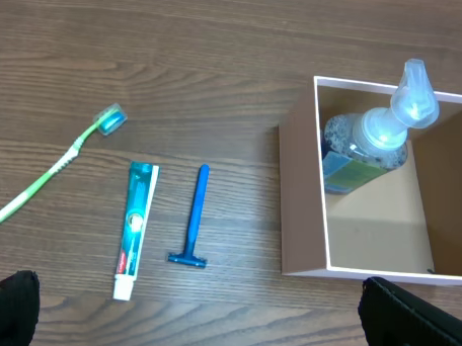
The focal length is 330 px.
Input: Sweeping your eyes across from the left edge, would the bottle located at 371,139 be seen before or after the midpoint?
Output: after
Input: Reading the scene left to right like a line of text, which comes first, the bottle located at 371,139 or the toothpaste tube?
Output: the toothpaste tube
Input: Should a planner that only sees the right half of the picture be able to grasp the toothpaste tube?
Output: no
Input: Where would you grab the container located at 304,207, its left or right side, to pull it in toward the middle of the image?
Output: left
